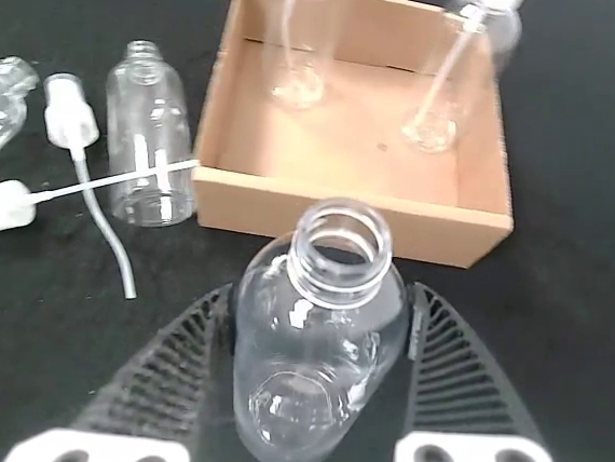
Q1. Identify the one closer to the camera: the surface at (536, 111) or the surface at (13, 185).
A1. The surface at (13, 185)

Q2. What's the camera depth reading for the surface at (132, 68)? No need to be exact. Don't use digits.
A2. Twenty-seven centimetres

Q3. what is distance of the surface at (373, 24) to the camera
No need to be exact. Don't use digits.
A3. Thirty centimetres

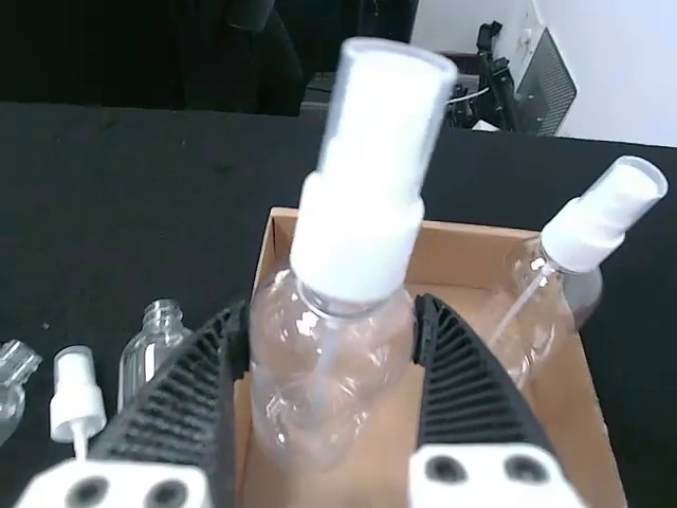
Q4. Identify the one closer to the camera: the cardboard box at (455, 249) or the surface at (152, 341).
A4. The surface at (152, 341)

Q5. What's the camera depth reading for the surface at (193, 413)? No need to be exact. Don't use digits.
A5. Nine centimetres

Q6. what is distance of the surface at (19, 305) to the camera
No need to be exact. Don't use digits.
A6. Twenty-eight centimetres

